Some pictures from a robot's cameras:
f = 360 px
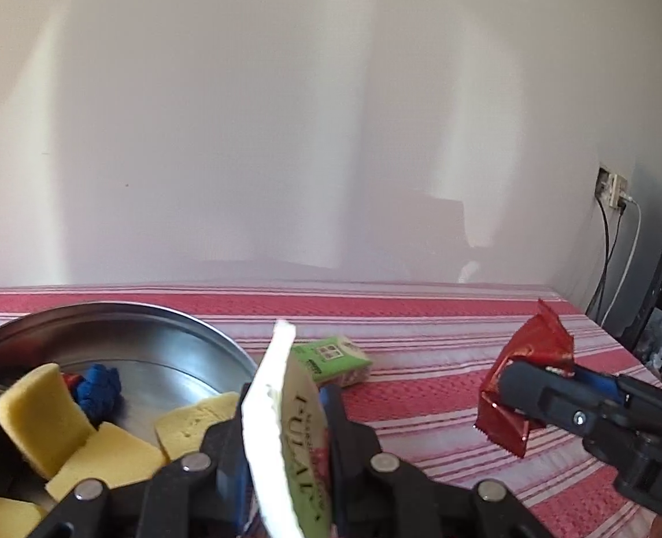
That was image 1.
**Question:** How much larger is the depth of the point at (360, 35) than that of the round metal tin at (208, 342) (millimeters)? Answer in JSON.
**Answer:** {"result_mm": 128}

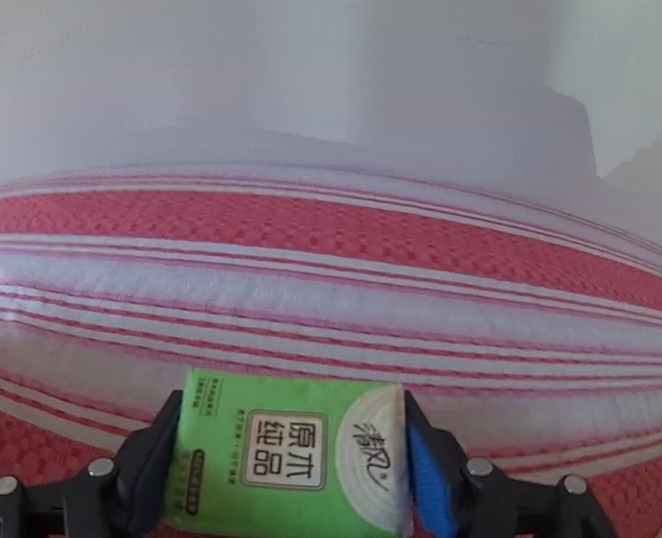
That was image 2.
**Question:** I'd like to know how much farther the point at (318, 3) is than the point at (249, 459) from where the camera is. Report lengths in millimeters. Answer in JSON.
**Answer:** {"result_mm": 118}

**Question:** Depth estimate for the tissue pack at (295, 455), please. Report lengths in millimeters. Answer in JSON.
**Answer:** {"result_mm": 81}

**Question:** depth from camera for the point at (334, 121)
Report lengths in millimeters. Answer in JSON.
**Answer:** {"result_mm": 263}

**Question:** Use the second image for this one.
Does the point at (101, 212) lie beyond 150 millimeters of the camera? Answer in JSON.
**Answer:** {"result": true}

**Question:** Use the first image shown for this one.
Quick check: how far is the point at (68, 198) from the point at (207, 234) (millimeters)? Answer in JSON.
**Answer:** {"result_mm": 198}

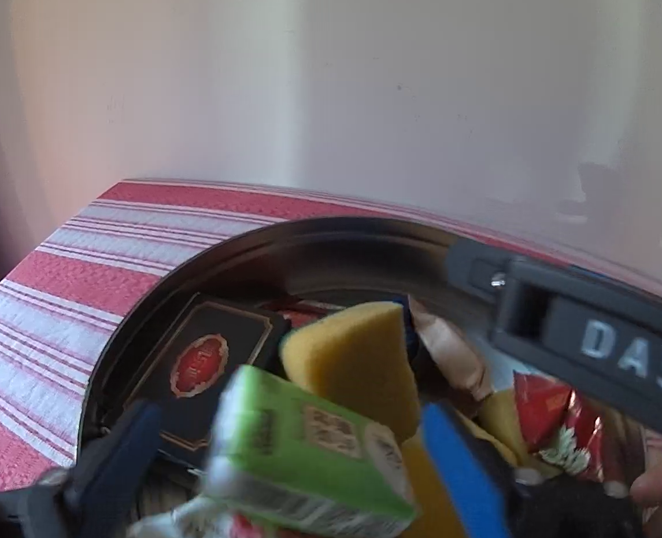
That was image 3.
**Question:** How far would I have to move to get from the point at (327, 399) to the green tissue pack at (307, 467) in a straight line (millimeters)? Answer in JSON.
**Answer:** {"result_mm": 38}

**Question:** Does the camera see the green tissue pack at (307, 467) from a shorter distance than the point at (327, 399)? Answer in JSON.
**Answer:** {"result": true}

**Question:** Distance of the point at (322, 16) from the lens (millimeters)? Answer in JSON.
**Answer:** {"result_mm": 306}

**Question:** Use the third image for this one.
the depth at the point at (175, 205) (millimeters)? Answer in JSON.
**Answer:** {"result_mm": 397}

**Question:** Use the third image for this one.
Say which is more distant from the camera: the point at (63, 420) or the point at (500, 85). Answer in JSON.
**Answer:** {"result": "point at (500, 85)"}

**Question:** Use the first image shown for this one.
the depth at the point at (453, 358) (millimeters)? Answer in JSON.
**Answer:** {"result_mm": 410}

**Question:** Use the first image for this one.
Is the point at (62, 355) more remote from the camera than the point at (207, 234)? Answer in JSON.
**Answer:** {"result": false}

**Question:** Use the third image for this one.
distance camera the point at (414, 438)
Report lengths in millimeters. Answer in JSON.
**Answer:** {"result_mm": 148}

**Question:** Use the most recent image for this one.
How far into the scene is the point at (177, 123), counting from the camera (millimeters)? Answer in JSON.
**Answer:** {"result_mm": 398}

